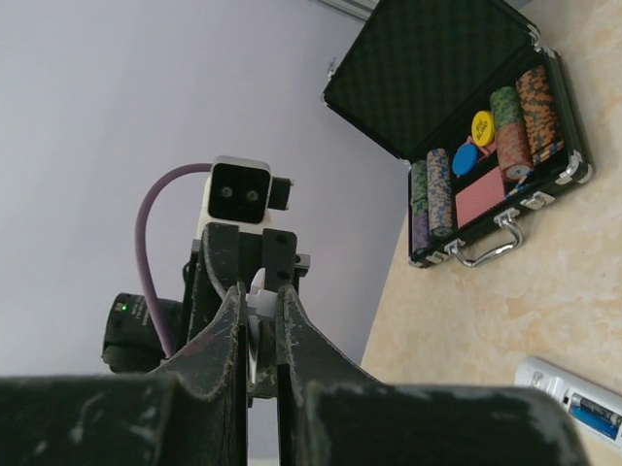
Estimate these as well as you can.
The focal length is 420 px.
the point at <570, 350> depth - 450 millimeters
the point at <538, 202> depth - 511 millimeters
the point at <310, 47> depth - 813 millimeters
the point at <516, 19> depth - 576 millimeters
